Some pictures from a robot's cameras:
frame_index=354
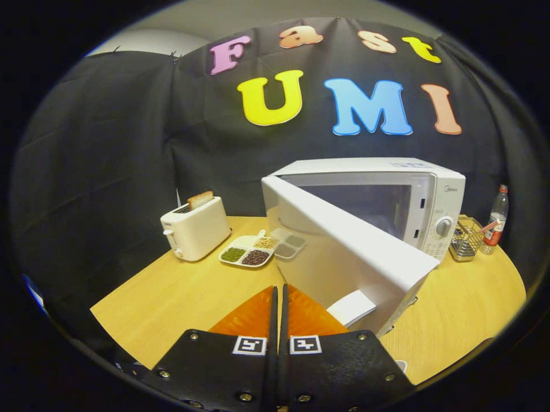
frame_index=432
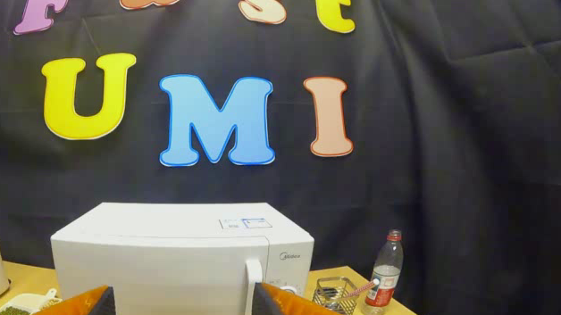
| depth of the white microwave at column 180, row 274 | 0.37 meters. |
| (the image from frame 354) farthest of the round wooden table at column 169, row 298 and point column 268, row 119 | Point column 268, row 119. |
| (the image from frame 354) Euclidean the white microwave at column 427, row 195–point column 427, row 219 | 0.05 meters. |
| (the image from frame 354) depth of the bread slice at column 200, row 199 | 0.54 meters. |
